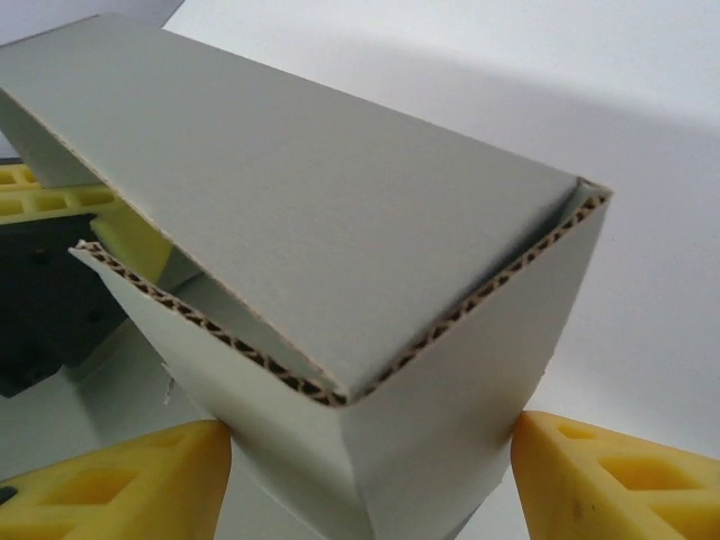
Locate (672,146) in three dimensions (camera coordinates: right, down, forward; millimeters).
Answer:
(167, -66, 234)

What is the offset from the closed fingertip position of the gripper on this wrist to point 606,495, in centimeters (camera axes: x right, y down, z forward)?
(3.3, -0.4, -3.3)

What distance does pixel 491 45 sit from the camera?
0.30m

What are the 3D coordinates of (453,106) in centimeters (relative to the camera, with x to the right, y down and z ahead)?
(6.2, -11.0, 29.7)

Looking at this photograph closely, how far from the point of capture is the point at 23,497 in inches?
2.46

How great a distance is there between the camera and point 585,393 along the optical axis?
207 mm

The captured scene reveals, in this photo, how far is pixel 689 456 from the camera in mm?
71

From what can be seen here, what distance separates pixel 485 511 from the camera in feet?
0.67

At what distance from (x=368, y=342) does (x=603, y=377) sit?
0.20m

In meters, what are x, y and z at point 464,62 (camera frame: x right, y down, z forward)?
(0.071, -0.145, 0.307)

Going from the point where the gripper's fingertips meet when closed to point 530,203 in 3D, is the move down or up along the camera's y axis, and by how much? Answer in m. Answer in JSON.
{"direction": "up", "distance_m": 0.046}

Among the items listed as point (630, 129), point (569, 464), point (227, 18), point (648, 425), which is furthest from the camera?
point (227, 18)

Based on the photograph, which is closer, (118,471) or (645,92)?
(118,471)

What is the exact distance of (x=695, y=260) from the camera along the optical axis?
21.1cm

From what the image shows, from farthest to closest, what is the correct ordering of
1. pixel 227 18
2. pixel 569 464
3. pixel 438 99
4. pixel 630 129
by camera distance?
pixel 227 18 > pixel 438 99 > pixel 630 129 > pixel 569 464

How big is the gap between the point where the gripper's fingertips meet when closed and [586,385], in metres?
0.16

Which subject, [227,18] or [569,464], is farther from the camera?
[227,18]

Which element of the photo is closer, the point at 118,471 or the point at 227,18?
the point at 118,471

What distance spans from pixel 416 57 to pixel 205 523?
0.33 metres

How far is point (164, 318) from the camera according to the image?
0.07 m

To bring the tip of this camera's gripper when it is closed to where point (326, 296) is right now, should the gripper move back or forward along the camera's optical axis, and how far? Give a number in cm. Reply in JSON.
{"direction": "back", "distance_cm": 3.8}

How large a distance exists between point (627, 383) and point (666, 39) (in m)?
0.20

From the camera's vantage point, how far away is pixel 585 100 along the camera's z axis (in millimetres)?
263

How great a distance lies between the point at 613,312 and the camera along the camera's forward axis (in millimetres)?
215

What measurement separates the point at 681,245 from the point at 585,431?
18.3 cm

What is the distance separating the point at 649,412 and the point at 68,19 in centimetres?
60.8

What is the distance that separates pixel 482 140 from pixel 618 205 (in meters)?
0.09
